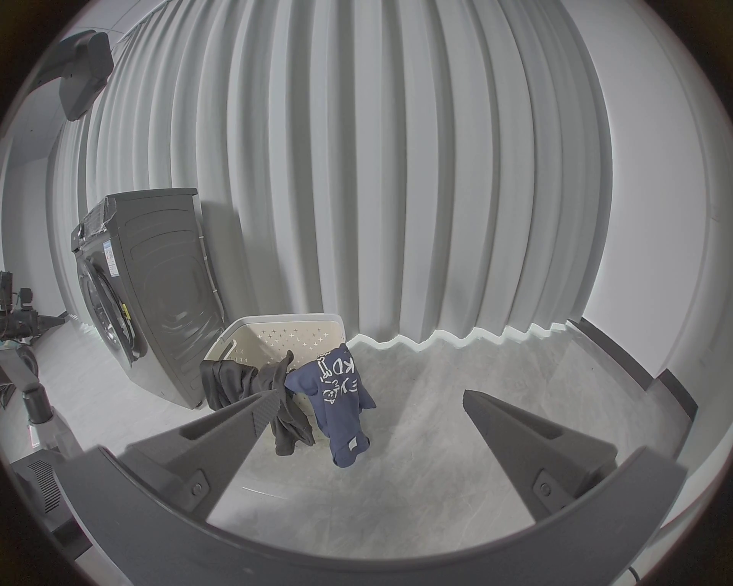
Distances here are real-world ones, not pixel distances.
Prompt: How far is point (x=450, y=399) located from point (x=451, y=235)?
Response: About 696 millimetres apart.

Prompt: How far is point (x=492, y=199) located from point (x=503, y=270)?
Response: About 349 millimetres apart.

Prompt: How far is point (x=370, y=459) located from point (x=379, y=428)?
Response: About 116 millimetres apart.

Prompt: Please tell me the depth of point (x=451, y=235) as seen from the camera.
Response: Roughly 838 millimetres from the viewpoint.

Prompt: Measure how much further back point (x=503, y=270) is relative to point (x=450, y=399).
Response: Depth difference is 163 millimetres.

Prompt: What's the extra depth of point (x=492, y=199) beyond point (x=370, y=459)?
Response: 202 millimetres more distance.

